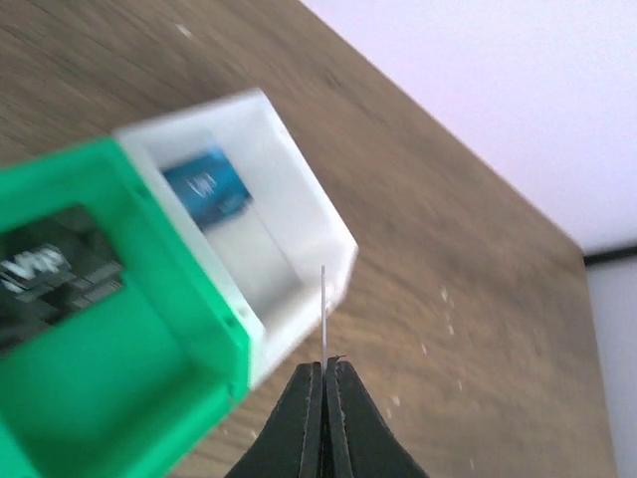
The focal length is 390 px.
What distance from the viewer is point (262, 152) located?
31.4 cm

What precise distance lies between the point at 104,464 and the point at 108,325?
0.082m

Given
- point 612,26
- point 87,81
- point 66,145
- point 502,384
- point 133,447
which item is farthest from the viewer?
point 502,384

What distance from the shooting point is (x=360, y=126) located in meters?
0.491

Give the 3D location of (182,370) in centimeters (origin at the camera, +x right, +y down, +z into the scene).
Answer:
(-9.9, 9.1, 27.6)

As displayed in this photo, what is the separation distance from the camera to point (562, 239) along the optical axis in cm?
82.0

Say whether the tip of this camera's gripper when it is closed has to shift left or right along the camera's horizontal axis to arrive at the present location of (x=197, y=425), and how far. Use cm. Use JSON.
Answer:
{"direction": "left", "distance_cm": 7.7}

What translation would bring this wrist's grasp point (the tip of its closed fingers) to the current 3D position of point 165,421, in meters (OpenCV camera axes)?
(-0.095, 0.073, 0.138)

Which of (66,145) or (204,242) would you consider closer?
(204,242)

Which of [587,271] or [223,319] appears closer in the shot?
[223,319]

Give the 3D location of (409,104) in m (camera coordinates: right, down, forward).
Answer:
(0.130, -0.206, 0.580)

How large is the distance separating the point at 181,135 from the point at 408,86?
0.421 m

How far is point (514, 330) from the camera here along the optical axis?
1.932ft

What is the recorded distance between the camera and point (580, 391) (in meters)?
0.675

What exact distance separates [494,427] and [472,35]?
0.498 meters

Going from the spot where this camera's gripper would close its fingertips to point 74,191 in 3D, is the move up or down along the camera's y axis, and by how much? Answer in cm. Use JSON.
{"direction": "up", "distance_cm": 6.5}

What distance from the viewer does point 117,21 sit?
0.323 m

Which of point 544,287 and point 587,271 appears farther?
point 587,271

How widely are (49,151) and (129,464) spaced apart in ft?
0.683

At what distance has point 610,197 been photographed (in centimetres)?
71.2

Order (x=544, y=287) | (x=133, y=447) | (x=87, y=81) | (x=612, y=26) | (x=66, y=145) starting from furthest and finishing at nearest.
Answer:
(x=544, y=287)
(x=612, y=26)
(x=87, y=81)
(x=66, y=145)
(x=133, y=447)

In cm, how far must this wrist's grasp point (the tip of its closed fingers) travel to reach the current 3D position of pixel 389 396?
33.3

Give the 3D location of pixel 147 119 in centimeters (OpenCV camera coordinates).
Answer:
(-14.3, -10.1, 31.6)

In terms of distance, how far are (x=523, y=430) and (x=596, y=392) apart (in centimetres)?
29.8

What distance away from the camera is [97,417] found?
23.7cm

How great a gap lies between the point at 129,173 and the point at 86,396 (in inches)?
5.50

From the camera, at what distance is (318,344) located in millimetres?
360
